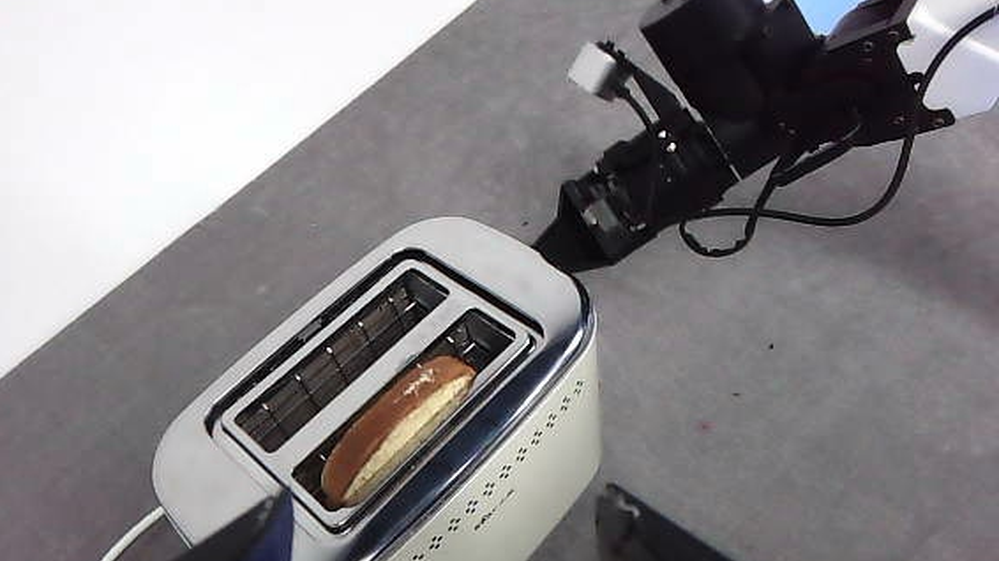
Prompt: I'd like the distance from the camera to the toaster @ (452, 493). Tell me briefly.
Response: Estimated at 40.2 cm.

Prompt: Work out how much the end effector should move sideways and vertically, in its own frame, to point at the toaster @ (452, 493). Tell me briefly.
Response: Go 0.3 cm to the right and 13.6 cm down.

